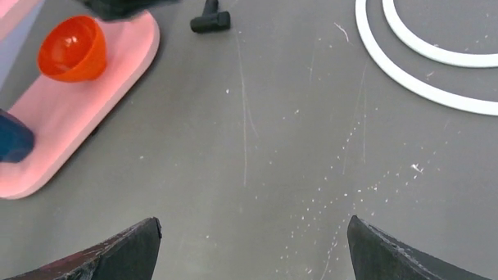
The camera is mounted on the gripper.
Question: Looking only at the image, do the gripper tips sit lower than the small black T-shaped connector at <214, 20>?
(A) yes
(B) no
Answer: A

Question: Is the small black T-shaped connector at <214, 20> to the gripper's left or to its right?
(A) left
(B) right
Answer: A

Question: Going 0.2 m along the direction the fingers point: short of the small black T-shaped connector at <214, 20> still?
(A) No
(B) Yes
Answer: B

